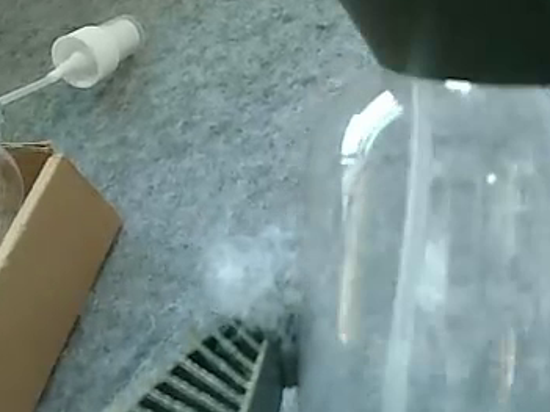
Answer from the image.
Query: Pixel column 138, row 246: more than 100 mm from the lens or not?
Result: Yes
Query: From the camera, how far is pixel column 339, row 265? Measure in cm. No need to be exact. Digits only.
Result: 11
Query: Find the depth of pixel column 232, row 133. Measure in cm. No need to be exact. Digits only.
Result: 28
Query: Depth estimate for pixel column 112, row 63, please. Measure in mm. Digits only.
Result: 326
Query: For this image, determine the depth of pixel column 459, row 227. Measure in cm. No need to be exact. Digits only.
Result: 10
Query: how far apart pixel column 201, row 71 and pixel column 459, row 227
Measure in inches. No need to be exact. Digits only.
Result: 9
